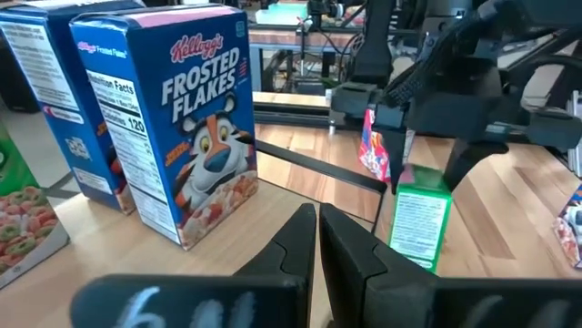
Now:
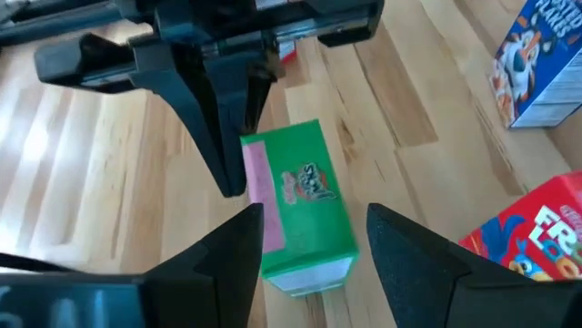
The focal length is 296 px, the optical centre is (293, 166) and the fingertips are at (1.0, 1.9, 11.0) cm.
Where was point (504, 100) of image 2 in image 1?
[569, 245]
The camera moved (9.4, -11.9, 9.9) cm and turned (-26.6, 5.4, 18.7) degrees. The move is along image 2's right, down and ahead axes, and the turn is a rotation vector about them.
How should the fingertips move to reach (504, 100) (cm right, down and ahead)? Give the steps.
Match in image 1: (569, 245)
Lens distortion: small
Corrected for the turn = (569, 245) rotated by (26.6, -5.4, -18.7) degrees = (522, 20)
Disparity in y = 20 − 100 = -80 px
Pixels from centre = 20 − 166 = -146 px
Depth = (focal length × move down − pixels from centre × move ahead) ÷ disparity = (296 × (-11.9) − (-146) × 9.9) ÷ (-80) = (-3522.4 − (-1445.4)) ÷ (-80) = -2077 ÷ (-80) = 26.0 cm
Right of the camera ≈ 18.9 cm
Down from the camera ≈ -5.9 cm
Offset = (right, down, depth) − fingertips = (18.9, -5.9, 26.0) − (1.0, 1.9, 11.0) = (17.9, -7.8, 15.0) cm
Between the fingers? no
